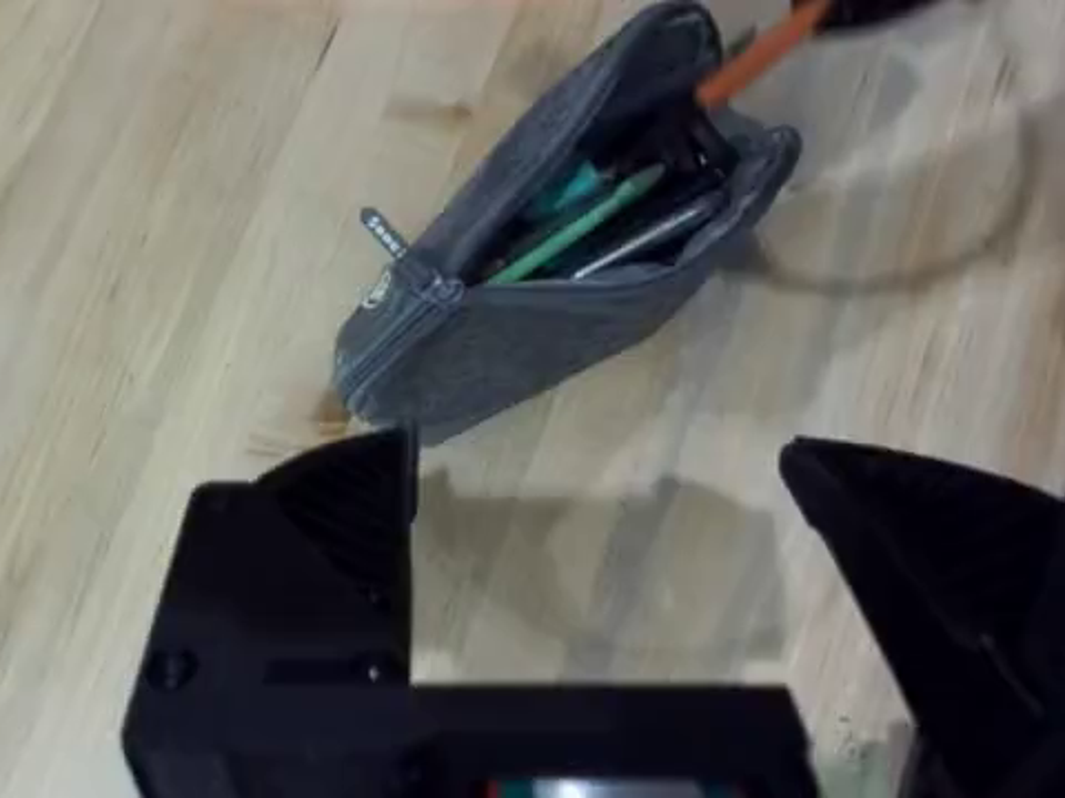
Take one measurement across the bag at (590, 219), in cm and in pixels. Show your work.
Actual span: about 22.1 cm
Opposite edges: (366, 418), (712, 113)
Span in pixels = sqrt((712 - 366)^2 + (418 - 113)^2) = 461 px
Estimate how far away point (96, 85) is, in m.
0.46
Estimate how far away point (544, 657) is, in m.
0.38
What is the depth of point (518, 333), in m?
0.34
